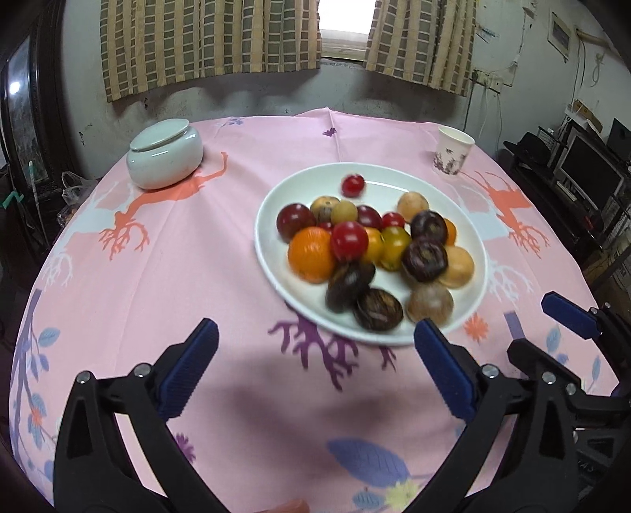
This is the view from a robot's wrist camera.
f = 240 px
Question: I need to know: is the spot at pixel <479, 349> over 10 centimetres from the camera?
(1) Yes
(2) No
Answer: 1

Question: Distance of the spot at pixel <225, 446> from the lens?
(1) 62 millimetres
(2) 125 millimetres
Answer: 2

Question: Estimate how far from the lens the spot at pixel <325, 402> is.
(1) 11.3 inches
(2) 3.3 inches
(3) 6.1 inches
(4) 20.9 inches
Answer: 3

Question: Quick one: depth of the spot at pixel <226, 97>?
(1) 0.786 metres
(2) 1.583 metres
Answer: 1

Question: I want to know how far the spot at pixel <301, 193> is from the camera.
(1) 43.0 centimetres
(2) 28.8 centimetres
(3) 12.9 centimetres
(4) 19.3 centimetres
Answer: 2

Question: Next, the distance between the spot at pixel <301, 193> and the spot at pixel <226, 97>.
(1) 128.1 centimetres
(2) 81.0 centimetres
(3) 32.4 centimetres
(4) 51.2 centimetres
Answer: 2

